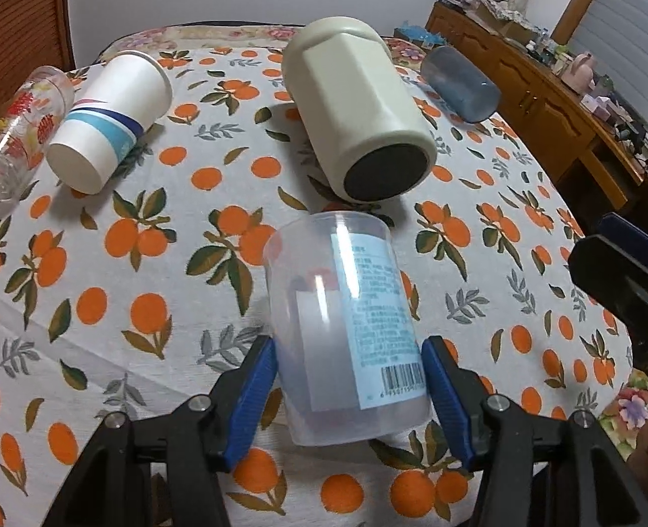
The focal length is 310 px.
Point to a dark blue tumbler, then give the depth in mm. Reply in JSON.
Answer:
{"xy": [460, 81], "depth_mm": 281}

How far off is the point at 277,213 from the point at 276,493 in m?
0.150

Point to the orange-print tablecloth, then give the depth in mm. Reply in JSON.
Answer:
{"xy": [119, 311], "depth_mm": 131}

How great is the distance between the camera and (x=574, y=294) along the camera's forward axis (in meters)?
0.208

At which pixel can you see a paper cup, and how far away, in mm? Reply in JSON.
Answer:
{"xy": [114, 116], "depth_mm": 139}

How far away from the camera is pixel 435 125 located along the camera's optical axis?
0.942 feet

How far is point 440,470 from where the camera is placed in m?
0.122

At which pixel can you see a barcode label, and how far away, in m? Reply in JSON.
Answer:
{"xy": [349, 332], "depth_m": 0.095}

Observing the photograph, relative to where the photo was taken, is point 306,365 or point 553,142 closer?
point 306,365

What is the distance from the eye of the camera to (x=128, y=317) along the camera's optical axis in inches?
5.17

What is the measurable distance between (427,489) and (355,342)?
0.099 meters

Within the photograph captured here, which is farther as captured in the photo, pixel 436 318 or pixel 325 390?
pixel 436 318

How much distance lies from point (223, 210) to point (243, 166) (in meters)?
0.041

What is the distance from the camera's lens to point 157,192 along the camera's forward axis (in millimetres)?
172

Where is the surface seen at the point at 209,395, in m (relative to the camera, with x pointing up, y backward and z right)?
(-0.039, -0.081, -0.034)

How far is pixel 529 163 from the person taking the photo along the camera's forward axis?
306mm

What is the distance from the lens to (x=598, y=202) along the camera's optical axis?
947 millimetres

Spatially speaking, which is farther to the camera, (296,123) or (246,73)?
(246,73)

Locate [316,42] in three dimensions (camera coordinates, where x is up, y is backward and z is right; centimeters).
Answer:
(15.5, -17.6, -0.9)

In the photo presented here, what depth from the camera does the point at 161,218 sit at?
0.164 metres

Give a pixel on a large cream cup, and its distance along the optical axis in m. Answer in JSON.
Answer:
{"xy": [359, 106], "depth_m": 0.151}

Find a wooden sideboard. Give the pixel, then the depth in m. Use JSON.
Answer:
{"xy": [555, 96], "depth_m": 0.933}

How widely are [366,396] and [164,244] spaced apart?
0.438ft
